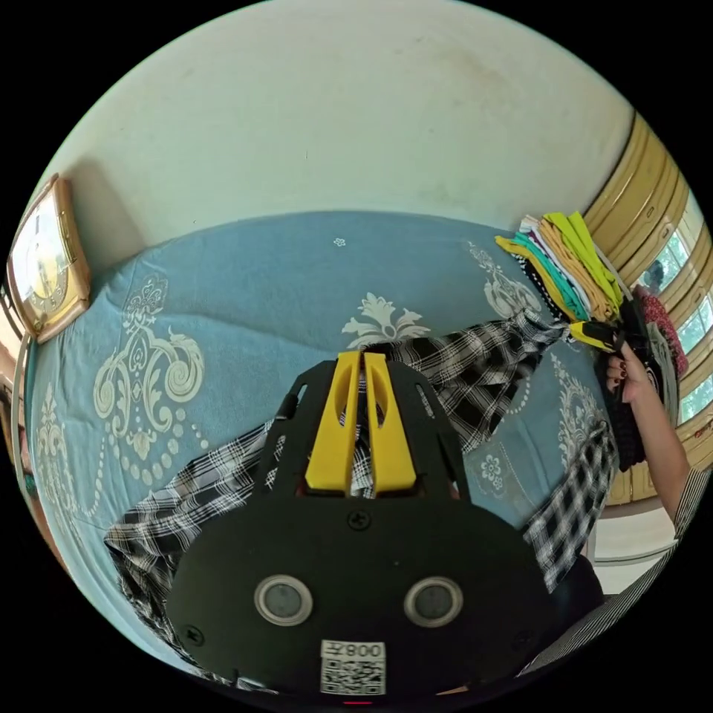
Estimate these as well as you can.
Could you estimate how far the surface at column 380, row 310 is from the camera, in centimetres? approx. 38.3 centimeters
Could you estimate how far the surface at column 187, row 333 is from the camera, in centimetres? approx. 29.5 centimeters
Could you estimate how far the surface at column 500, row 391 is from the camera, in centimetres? approx. 35.2 centimeters
